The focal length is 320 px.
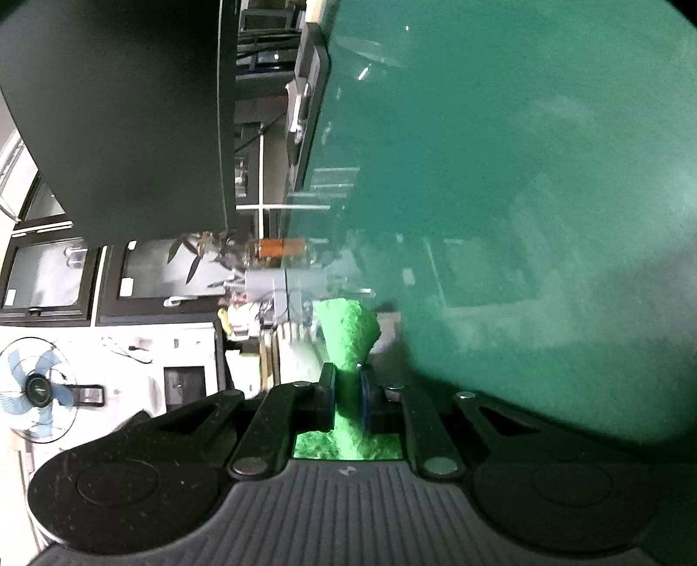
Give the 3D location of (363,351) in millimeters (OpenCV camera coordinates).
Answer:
(9, 27, 151)

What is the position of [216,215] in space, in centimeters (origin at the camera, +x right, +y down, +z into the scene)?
(-24.4, -15.1, 57.1)

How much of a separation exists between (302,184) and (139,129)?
26.6cm

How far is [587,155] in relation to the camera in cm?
6.1

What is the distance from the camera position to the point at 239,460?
5.6 cm

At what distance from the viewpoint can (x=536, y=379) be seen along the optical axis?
85 mm

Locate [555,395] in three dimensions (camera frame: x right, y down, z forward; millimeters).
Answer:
(62, 29, 77)

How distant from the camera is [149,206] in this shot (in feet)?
1.606

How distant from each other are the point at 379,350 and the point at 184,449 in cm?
16.4

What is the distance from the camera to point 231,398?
8.5 cm

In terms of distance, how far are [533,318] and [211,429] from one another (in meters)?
0.095

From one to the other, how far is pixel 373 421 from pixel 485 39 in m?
0.143

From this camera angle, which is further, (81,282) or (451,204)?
(81,282)

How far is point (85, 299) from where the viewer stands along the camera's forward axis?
118.4 cm

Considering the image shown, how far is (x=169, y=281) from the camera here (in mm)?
1416

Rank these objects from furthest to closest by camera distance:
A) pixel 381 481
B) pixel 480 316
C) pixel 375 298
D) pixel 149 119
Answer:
pixel 149 119 → pixel 375 298 → pixel 480 316 → pixel 381 481

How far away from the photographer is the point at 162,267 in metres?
1.434

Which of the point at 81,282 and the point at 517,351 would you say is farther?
the point at 81,282

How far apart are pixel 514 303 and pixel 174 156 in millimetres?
491

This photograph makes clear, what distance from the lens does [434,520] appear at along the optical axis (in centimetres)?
4.2

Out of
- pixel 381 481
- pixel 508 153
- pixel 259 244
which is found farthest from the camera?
pixel 259 244

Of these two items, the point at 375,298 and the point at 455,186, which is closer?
the point at 455,186

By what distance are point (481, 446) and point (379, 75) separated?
8.62 inches
